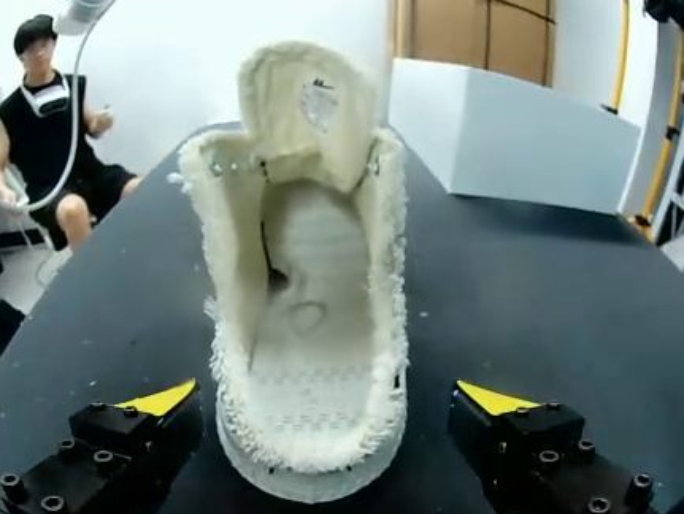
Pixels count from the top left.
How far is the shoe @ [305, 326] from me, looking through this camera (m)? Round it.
about 0.17 m

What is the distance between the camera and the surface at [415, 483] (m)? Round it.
about 0.11 m

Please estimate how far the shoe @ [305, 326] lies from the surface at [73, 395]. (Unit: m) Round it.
about 0.13 m

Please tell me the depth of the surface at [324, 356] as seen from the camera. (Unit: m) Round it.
about 0.15 m

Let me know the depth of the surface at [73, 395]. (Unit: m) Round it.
about 0.12 m

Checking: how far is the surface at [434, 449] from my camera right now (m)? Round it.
about 0.12 m

